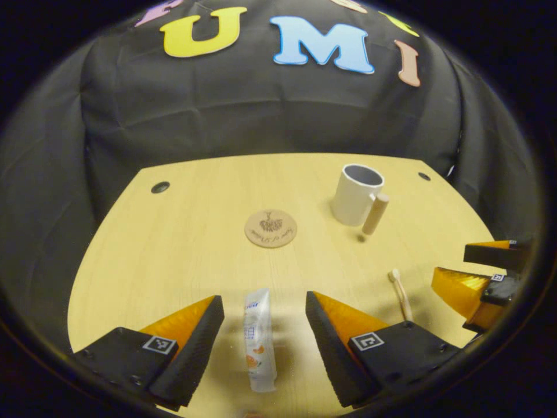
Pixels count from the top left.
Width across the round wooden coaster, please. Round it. Best guess: 4 inches.
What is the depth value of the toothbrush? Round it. Roughly 9 inches.
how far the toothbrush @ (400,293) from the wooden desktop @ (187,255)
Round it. roughly 15 inches
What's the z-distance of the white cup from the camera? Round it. Somewhere near 11 inches.
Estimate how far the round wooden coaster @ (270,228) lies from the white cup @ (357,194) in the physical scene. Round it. Roughly 7 inches.
